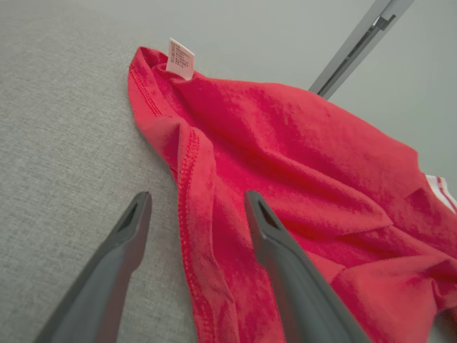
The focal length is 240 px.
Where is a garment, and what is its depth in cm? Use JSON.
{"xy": [304, 143], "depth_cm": 16.7}
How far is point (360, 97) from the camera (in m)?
0.615
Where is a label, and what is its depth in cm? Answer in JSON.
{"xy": [180, 59], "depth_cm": 19.5}
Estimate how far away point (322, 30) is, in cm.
52.9
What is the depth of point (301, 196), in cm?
16.3
